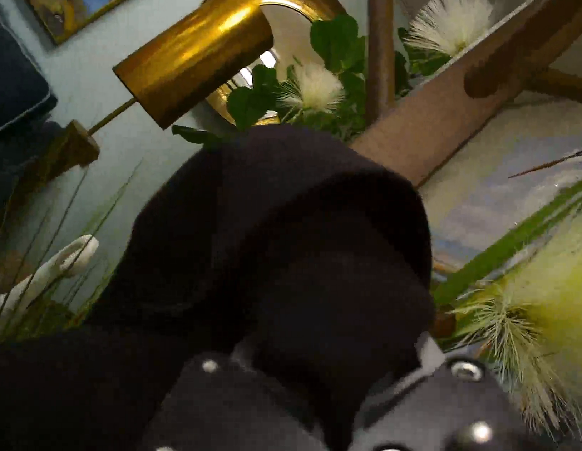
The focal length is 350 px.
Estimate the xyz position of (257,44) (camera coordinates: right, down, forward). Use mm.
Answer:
(-102, -512, 951)

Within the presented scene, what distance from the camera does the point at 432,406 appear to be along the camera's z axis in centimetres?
6.7

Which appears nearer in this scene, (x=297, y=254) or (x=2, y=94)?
(x=297, y=254)

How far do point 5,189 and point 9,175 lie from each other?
0.142ft

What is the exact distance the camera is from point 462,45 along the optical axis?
1.528ft

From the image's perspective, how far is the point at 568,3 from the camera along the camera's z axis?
0.655 ft

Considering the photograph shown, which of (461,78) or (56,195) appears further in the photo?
(56,195)

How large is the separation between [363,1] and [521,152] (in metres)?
1.087

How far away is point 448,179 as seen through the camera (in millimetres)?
1151

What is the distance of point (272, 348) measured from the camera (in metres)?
0.087

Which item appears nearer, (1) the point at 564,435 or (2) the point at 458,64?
(2) the point at 458,64

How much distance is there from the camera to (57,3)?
1220 mm

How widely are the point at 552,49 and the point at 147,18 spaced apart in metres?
1.517

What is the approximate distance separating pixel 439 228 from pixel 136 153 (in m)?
1.186

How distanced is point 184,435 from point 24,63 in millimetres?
1342

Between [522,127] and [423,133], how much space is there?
3.719 ft

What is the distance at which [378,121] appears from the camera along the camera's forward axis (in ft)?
0.835

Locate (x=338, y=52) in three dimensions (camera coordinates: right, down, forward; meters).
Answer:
(0.148, -0.567, 1.081)

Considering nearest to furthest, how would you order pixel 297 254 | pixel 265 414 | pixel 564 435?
pixel 265 414 < pixel 297 254 < pixel 564 435

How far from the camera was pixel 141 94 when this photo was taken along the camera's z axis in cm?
87.5

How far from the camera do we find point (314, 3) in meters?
1.432

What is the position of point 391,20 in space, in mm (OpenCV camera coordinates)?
(89, -187, 289)

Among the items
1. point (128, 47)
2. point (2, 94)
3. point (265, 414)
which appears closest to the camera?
point (265, 414)
